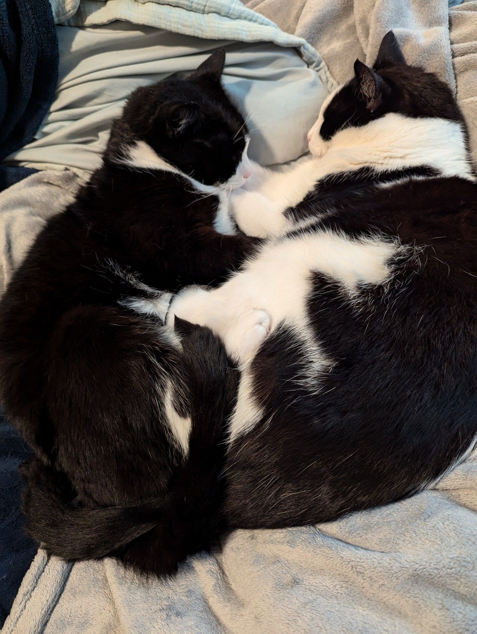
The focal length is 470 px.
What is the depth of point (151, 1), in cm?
43.3
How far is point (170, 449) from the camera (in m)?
0.339
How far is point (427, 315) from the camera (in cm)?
31.5
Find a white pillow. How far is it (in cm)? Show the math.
Pixel: (151, 61)
Edges: (55, 97), (324, 87)
Apparent size = √((324 - 55)² + (97 - 87)²) = 269 px
True size ≈ 27.0 cm
Distance from the camera = focal length × true size / apparent size = 470 × 27.0 / 269 = 47.2 cm
